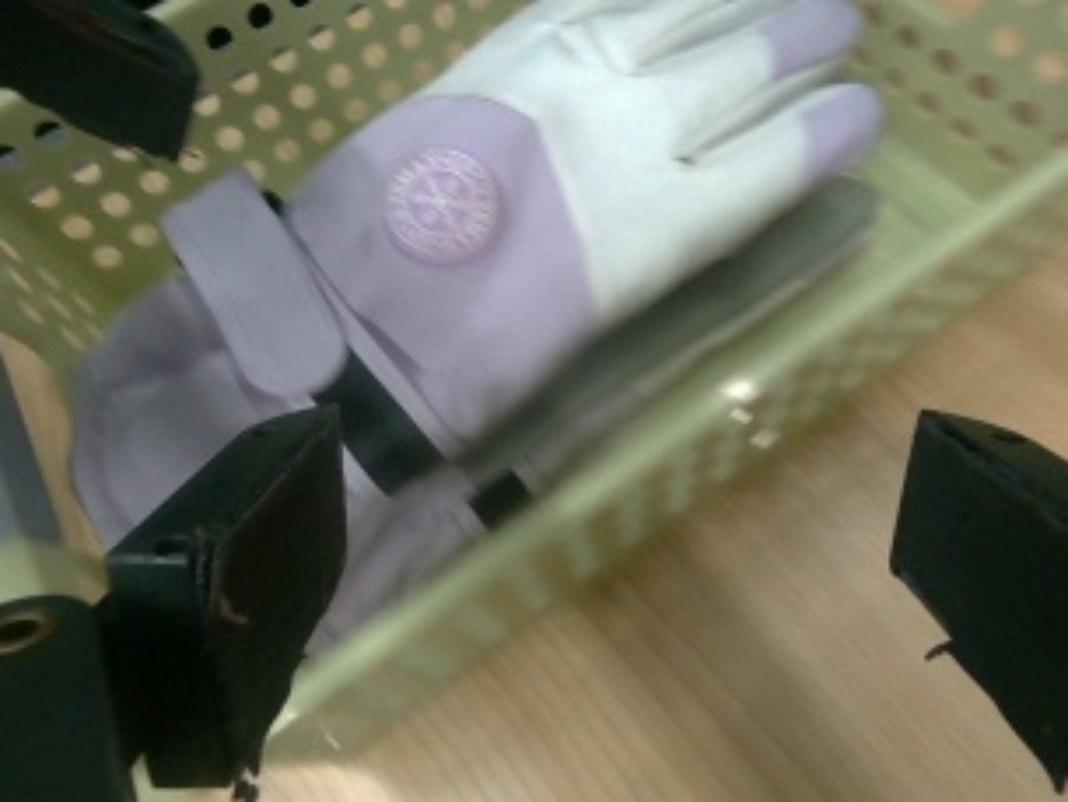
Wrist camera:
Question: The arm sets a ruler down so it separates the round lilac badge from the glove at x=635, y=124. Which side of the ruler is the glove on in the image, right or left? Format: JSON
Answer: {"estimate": "right"}

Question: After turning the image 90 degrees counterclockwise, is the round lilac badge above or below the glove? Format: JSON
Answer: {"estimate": "below"}

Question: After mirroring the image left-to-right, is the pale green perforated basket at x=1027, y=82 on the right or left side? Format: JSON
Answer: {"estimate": "left"}

